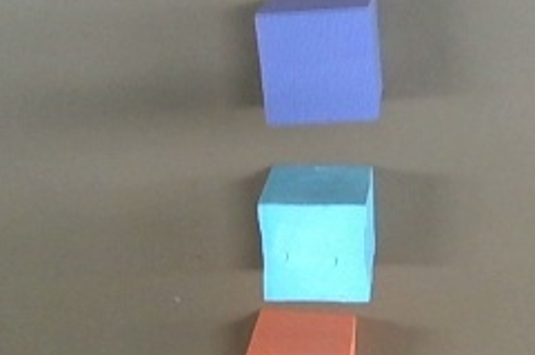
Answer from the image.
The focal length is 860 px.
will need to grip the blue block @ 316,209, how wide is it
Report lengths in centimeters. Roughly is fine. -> 6 cm.
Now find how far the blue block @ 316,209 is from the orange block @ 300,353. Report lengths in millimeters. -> 100 mm.
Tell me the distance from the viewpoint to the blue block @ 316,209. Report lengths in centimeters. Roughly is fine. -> 47 cm.
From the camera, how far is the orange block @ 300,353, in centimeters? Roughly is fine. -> 51 cm.
